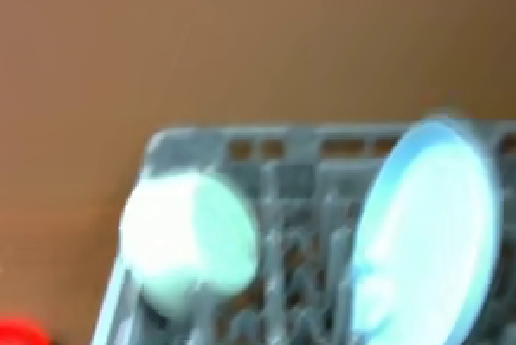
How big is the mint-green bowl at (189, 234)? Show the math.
Actual span ≈ 9.7 cm
Edges: (161, 176), (210, 290)
Span in the image = sqrt((210 - 161)^2 + (290 - 176)^2) = 124 px
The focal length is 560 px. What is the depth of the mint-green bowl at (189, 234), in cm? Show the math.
Distance from the camera = focal length * actual span / span in the image = 560 * 9.7 / 124 = 43.8 cm
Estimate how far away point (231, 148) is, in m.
0.58
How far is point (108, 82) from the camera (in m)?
0.54
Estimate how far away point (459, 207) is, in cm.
37.2
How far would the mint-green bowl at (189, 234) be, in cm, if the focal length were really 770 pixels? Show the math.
Distance from the camera = focal length * actual span / span in the image = 770 * 9.7 / 124 = 60.2 cm
